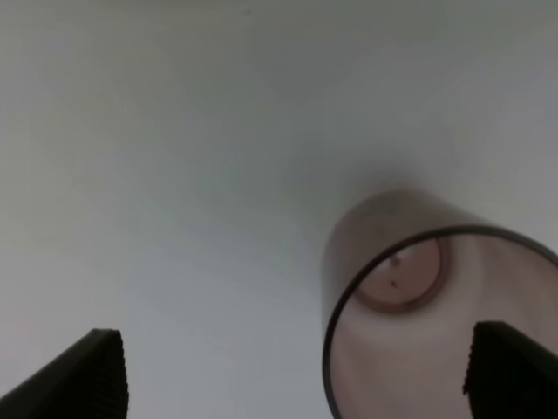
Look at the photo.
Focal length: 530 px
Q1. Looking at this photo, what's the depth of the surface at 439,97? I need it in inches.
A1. 8.2 in.

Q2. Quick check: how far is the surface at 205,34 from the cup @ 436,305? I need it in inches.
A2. ~5.7 in

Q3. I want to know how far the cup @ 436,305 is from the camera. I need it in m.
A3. About 0.225 m from the camera.

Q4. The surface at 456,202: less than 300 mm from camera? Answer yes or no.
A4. yes

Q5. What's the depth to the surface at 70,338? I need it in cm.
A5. 23.3 cm, roughly.

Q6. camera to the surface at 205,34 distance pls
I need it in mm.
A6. Estimated at 209 mm.

